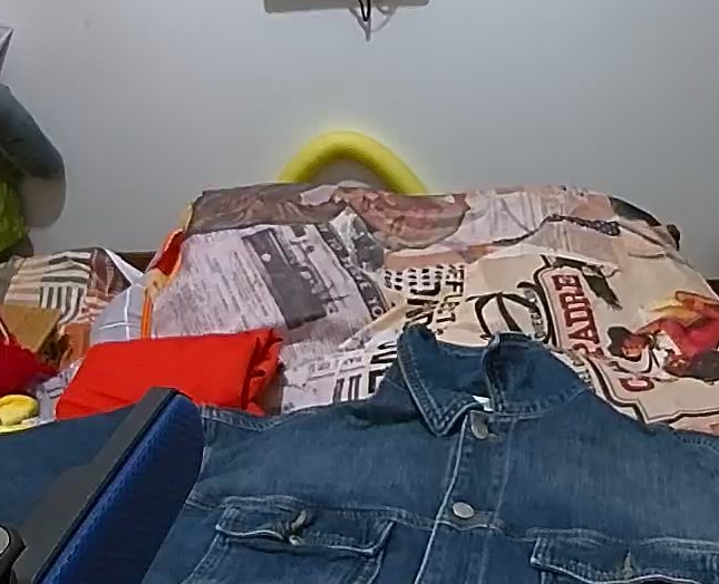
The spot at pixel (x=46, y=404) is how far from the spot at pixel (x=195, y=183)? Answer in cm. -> 108.2 centimeters
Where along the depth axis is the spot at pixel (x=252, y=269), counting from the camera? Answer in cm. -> 86.7 centimeters
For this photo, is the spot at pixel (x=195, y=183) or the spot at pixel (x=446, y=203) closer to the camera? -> The spot at pixel (x=446, y=203)
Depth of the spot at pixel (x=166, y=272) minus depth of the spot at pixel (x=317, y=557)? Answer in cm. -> 46.3 centimeters
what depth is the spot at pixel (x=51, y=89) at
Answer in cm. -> 173.4 centimeters
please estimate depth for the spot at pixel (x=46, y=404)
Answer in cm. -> 79.7 centimeters
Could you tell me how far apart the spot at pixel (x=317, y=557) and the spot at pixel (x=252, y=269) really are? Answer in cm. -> 48.6 centimeters
